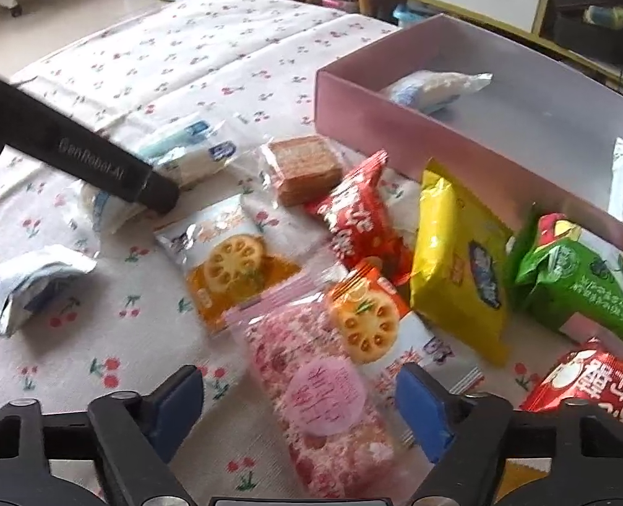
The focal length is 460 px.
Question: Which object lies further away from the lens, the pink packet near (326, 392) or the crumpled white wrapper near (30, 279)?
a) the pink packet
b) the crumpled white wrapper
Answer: b

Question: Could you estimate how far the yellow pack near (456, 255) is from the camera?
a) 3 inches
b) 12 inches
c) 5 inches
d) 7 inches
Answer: d

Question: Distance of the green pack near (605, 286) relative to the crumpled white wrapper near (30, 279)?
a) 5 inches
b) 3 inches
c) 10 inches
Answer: c

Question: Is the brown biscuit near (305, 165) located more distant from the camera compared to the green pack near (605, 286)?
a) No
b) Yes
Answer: b

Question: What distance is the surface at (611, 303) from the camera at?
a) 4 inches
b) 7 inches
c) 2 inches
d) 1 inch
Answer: b

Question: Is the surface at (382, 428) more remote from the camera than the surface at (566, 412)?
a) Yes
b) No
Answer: a

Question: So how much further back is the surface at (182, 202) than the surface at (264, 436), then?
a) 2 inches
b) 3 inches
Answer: b

